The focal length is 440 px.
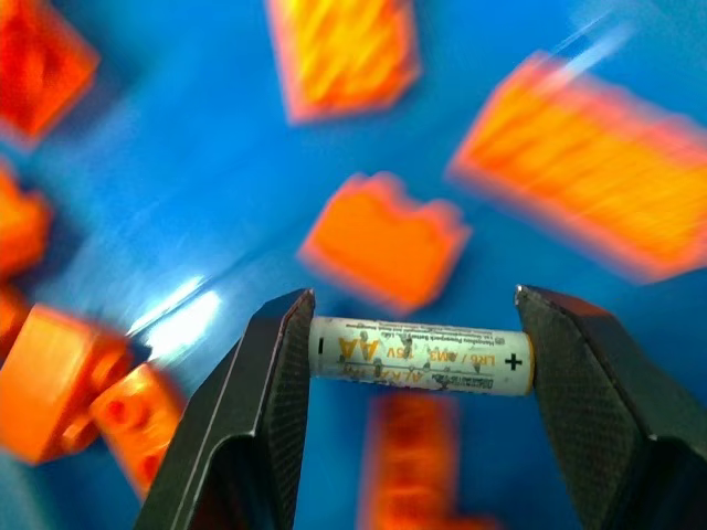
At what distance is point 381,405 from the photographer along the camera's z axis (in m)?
0.110

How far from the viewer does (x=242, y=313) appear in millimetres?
123

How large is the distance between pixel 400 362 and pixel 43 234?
110 millimetres

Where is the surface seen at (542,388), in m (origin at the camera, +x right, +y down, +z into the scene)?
(0.039, 0.025, 0.087)

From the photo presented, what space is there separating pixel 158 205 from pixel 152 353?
44 mm

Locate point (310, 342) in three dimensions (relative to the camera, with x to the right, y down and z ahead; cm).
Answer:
(-0.8, 1.7, 9.5)

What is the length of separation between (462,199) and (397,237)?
2.3 centimetres

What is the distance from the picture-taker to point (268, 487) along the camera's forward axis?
6.4 centimetres

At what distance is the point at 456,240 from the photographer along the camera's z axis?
4.51 inches

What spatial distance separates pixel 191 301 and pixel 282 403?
66 millimetres

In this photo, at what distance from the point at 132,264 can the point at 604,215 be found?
13.1 cm

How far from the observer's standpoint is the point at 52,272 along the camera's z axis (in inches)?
4.97

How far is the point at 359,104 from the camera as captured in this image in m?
0.127

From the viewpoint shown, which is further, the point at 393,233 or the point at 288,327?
the point at 393,233

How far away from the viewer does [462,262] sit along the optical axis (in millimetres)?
115

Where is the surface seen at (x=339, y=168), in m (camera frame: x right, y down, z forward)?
(-0.002, -0.028, 0.126)

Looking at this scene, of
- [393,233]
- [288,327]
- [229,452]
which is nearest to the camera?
[229,452]

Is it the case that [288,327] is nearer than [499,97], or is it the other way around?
[288,327]

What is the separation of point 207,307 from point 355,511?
0.066 m

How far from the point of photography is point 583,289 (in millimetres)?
113

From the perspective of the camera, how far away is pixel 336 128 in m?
0.128

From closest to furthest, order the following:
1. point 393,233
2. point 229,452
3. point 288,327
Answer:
point 229,452, point 288,327, point 393,233

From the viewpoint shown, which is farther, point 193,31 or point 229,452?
point 193,31
